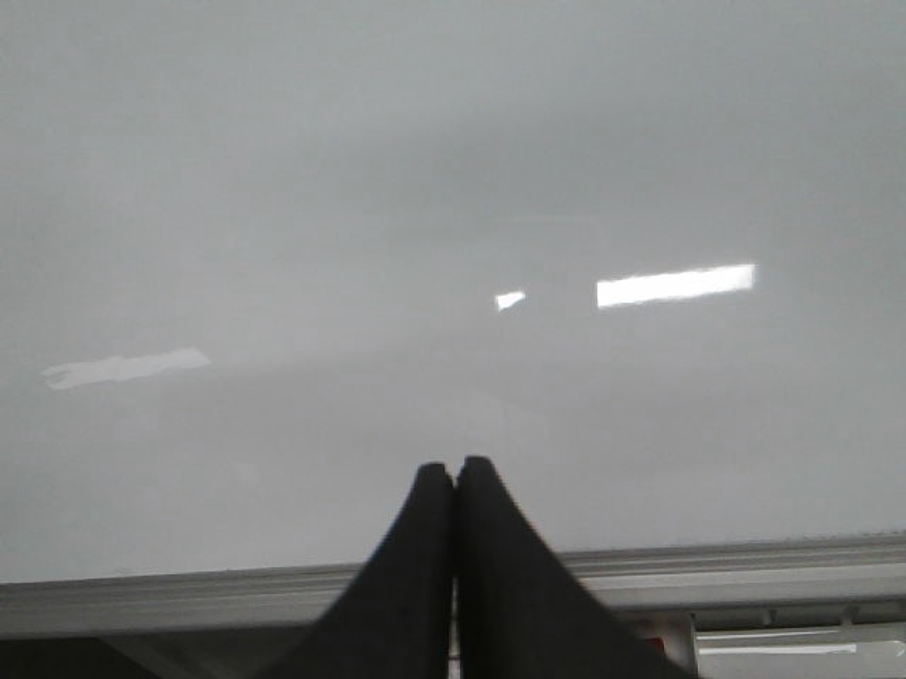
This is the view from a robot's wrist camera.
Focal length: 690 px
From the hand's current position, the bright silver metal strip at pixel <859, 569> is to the right.
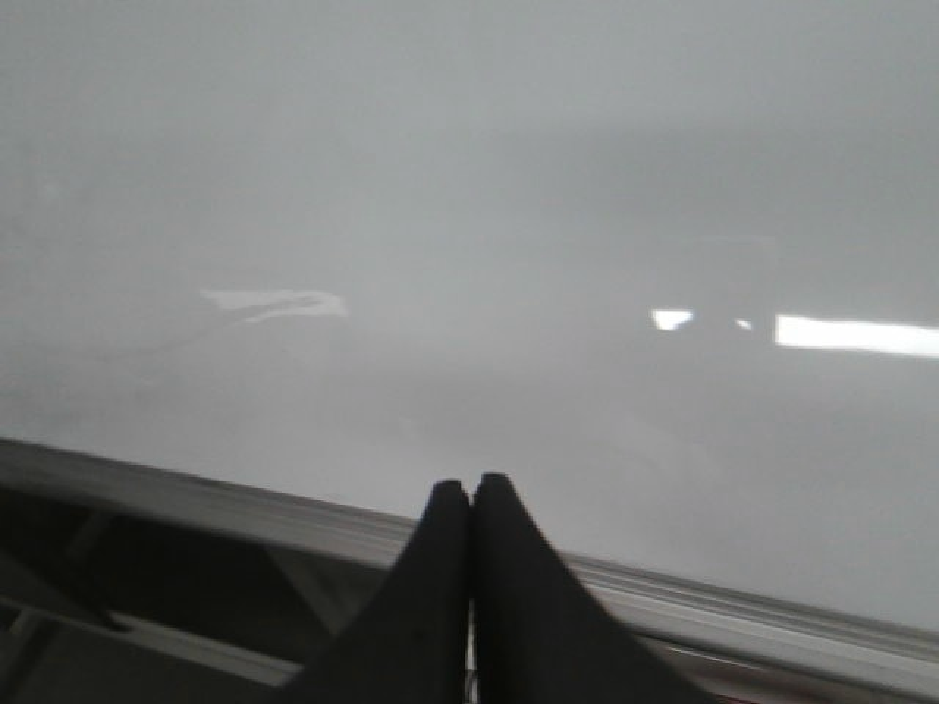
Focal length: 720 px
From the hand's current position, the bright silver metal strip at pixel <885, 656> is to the right.
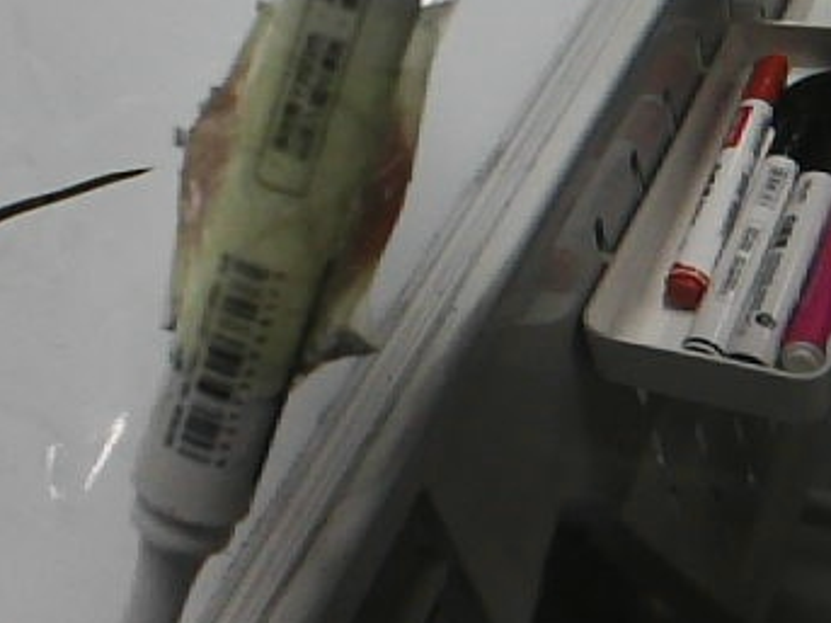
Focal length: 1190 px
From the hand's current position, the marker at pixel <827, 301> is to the right.
